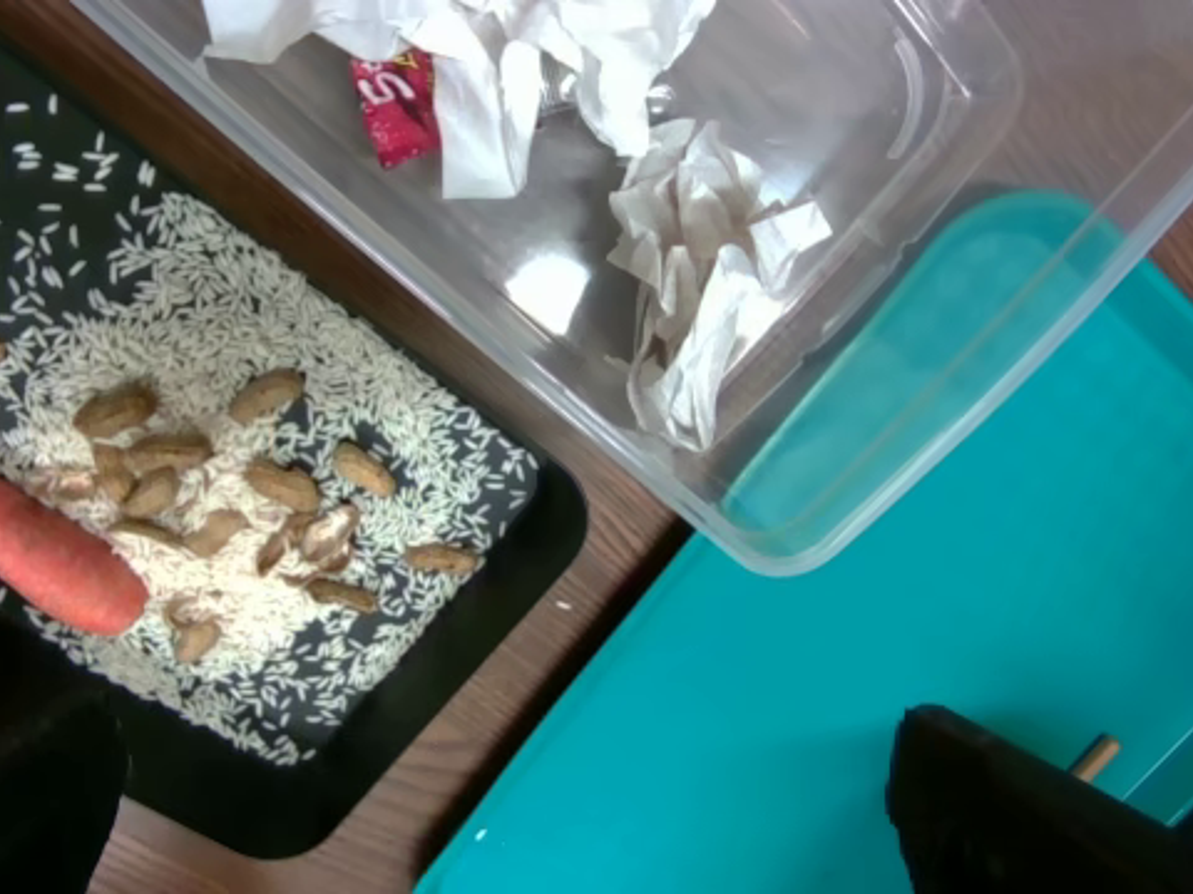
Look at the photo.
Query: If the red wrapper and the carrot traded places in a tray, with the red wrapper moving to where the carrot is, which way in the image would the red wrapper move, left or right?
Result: left
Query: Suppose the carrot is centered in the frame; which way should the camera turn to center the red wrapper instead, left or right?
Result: right
